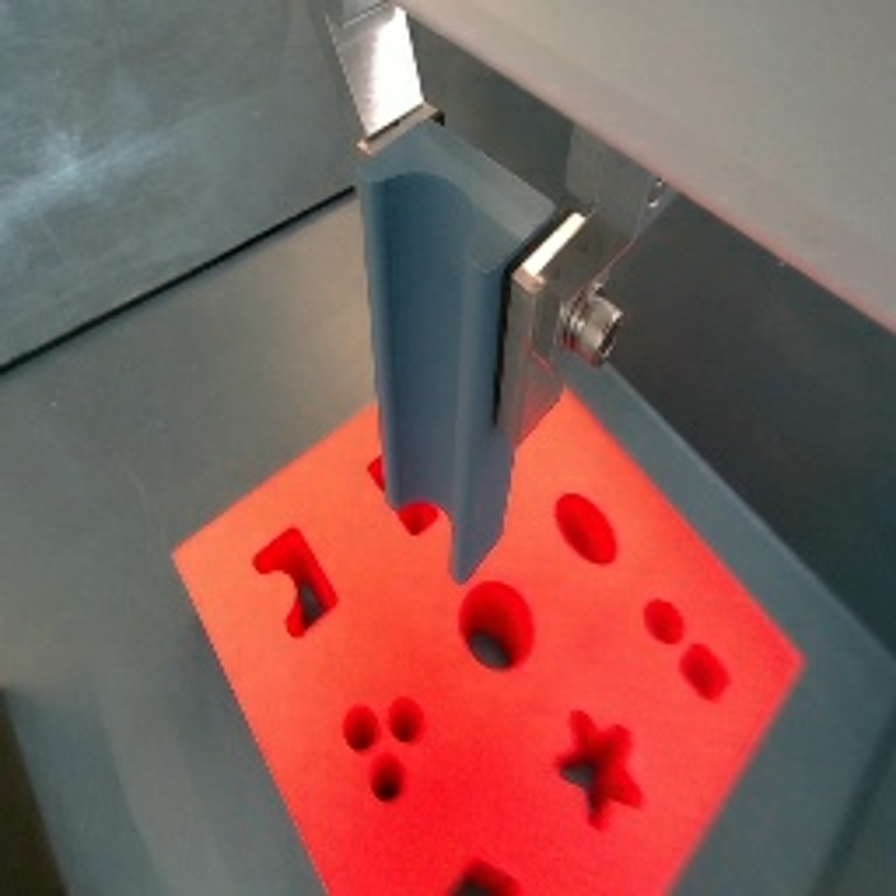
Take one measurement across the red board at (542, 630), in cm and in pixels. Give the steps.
Real size: about 23.1 cm
Edges: (291, 815), (686, 525)
Size in the image = sqrt((686 - 291)^2 + (815 - 525)^2) = 490 px
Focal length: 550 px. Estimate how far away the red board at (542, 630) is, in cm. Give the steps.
Distance from the camera = focal length * real size / size in the image = 550 * 23.1 / 490 = 25.9 cm
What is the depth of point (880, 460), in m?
0.312
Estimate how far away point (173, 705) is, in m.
0.287
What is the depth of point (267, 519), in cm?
28.6
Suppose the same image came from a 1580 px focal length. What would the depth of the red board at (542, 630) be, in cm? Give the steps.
Distance from the camera = focal length * real size / size in the image = 1580 * 23.1 / 490 = 74.5 cm
